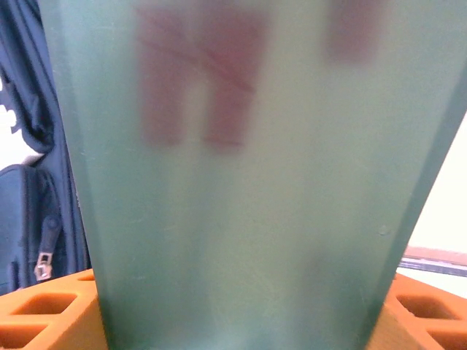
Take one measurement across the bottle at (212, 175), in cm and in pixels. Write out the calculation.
True size ≈ 6.8 cm
Opposite edges: (74, 175), (435, 175)
Size in the image = 435 − 74 = 361 px
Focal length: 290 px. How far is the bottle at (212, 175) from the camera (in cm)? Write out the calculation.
Distance from the camera = focal length × true size / size in the image = 290 × 6.8 / 361 = 5.5 cm
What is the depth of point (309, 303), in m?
0.061
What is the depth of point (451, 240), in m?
0.170
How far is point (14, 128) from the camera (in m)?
0.249
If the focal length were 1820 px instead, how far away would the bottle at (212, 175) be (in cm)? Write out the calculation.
Distance from the camera = focal length × true size / size in the image = 1820 × 6.8 / 361 = 34.3 cm
